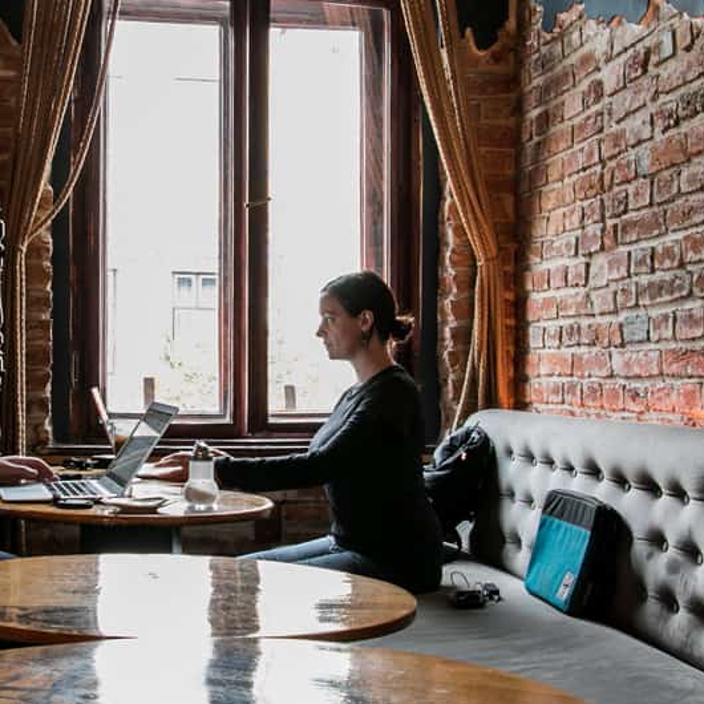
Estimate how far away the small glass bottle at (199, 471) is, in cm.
271.8
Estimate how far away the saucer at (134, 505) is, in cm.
259.6
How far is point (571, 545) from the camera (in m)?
2.666
